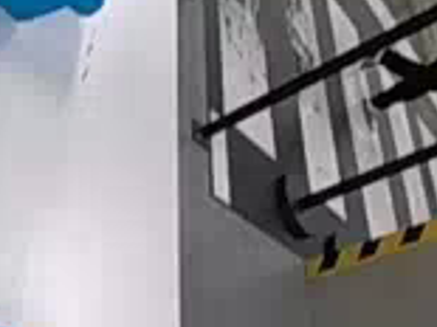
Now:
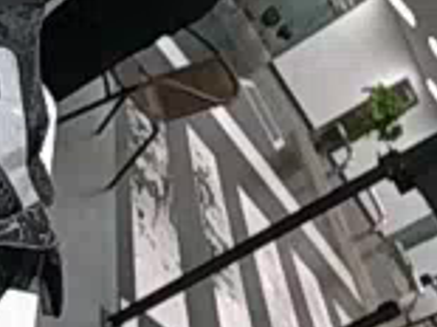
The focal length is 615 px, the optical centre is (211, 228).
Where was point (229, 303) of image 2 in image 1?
[313, 117]
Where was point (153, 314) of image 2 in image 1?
[241, 127]
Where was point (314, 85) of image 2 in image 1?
out of view
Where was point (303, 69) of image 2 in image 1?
out of view
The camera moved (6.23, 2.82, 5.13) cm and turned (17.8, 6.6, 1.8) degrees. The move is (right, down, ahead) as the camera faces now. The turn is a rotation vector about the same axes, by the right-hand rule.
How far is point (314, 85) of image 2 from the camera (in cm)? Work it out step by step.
Same point in image 1: out of view, so can't triangulate
Depth by eye ≈ 702.2 cm
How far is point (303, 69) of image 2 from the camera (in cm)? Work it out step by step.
Same point in image 1: out of view, so can't triangulate
Depth by eye ≈ 700.2 cm
